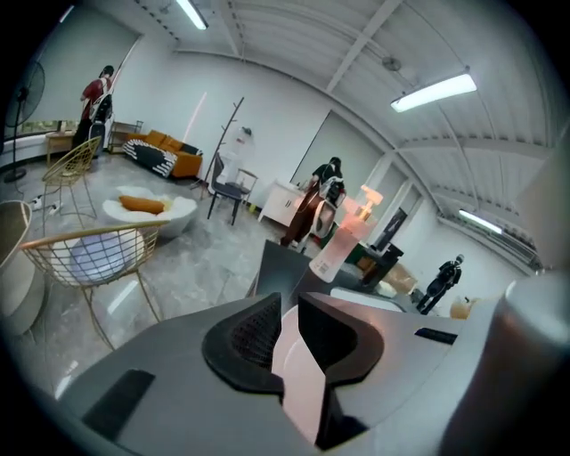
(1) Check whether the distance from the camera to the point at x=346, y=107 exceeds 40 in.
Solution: Yep.
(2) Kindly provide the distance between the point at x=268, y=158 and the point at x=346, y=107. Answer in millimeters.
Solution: 1936 mm.
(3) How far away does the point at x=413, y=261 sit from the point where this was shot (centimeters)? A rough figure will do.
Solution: 353 cm.
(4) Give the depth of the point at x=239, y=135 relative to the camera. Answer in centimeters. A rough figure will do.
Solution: 205 cm.
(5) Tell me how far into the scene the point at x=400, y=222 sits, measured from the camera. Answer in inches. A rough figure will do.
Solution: 131 in.
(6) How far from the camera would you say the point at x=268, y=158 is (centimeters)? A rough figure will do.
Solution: 238 cm.
